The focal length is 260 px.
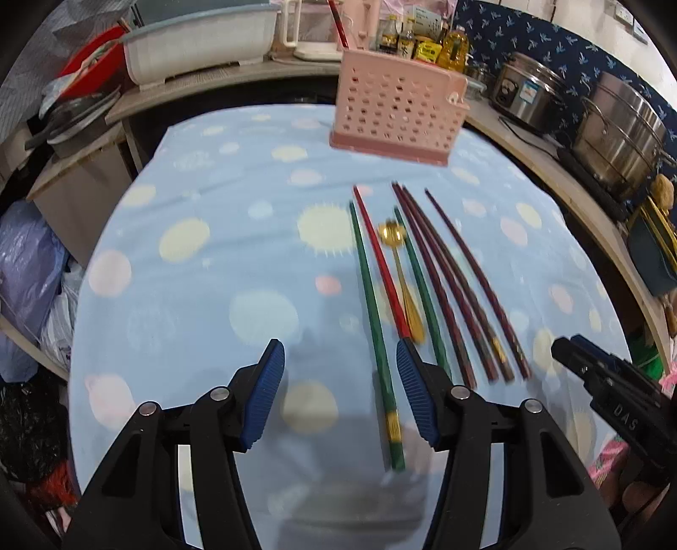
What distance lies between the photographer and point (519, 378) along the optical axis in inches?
6.66

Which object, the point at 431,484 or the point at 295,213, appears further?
the point at 295,213

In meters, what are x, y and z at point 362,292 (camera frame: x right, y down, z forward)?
(0.018, 0.014, 0.203)

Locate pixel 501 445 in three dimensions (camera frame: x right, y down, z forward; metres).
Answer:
(0.121, 0.127, 0.135)

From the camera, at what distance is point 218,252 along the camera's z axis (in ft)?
0.677

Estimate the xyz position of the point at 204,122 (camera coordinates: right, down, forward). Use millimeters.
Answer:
(-248, -282, 374)

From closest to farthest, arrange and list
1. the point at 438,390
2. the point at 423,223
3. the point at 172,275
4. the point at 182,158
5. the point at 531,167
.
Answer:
the point at 438,390 < the point at 172,275 < the point at 423,223 < the point at 182,158 < the point at 531,167

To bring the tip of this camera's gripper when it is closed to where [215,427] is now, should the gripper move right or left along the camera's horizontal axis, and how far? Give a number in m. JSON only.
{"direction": "left", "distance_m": 0.034}

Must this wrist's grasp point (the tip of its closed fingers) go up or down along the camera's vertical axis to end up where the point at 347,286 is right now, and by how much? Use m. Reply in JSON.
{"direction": "up", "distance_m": 0.025}

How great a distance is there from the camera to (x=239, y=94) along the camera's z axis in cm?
49.1

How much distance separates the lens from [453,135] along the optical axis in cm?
31.8

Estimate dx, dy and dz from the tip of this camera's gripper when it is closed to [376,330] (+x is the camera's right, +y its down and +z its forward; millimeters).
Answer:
(27, 5, 51)

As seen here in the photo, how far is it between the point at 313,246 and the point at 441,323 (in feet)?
0.411

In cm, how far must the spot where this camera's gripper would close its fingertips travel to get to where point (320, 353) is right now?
4.5

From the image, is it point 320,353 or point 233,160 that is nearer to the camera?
point 320,353

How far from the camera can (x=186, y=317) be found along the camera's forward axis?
169 millimetres

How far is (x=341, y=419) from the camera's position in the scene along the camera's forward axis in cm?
14.5

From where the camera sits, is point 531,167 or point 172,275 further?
point 531,167

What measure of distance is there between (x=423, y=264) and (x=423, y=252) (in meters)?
0.013

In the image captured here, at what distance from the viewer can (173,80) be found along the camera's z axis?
40.8 cm

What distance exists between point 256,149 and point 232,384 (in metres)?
0.323

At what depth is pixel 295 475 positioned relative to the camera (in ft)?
0.393

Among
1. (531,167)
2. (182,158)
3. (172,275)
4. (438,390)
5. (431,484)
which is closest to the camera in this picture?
(438,390)

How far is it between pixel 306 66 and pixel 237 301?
0.609 metres

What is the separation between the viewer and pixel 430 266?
0.225 meters

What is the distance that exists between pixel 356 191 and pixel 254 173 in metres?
0.121

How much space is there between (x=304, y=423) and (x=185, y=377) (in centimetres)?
8.5
